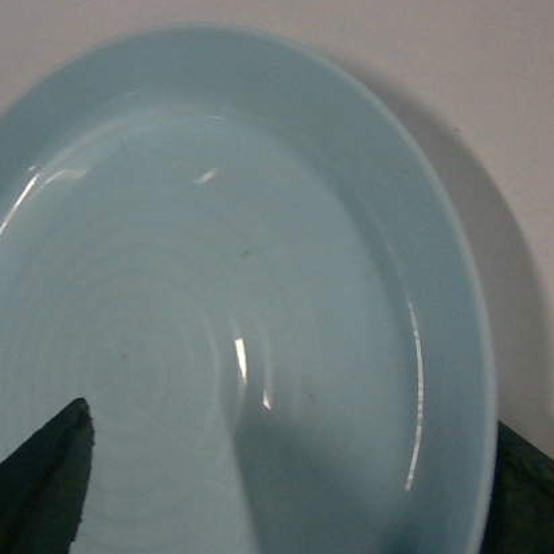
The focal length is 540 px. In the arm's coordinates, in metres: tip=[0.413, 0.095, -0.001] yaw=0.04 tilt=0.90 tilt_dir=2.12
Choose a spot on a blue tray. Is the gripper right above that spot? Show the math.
Blue tray: at (176, 313)
Going straight down, the gripper lands at: (310, 420)
Error right in the image ≈ -0.036 m
Error up in the image ≈ 0.026 m
Image right, in the arm's axes = (cos(yaw), sin(yaw)) = (cos(0.04), sin(0.04)) = (0.999, 0.040)
Image up, in the arm's axes = (-sin(yaw), cos(yaw)) = (-0.040, 0.999)
Move = error right × image right + error up × image up = -0.036 × (0.999, 0.040) + 0.026 × (-0.040, 0.999) = (-0.037, 0.025) m
Goal = tip + move = (0.413, 0.095) + (-0.037, 0.025) = (0.376, 0.120) m
Distance to move = √((-0.037)² + 0.025²) = 0.045 m
Lined up (within 0.02 m)? 0.045 ≥ 0.02, so no
